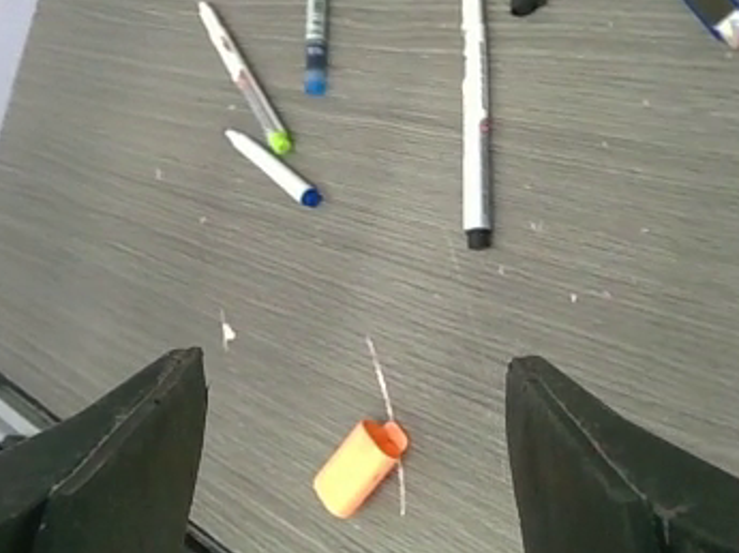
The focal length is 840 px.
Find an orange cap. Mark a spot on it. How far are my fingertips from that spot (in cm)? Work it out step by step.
Where the fingertips would meet: pixel (353, 372), depth ≈ 14.9 cm
Orange cap: pixel (373, 444), depth ≈ 35.1 cm
Ahead = object depth − fingertip depth = 35.1 − 14.9 = 20.2 cm
Right of the fingertips ≈ 0.6 cm
Down from the fingertips ≈ 5.4 cm
Distance = √(ahead² + right² + down²) = √(20.2² + 0.6² + 5.4²) = 20.9 cm
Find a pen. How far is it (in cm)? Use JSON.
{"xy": [474, 16], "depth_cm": 36.5}
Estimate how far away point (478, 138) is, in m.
0.35
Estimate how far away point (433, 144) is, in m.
0.38
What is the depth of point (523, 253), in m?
0.34
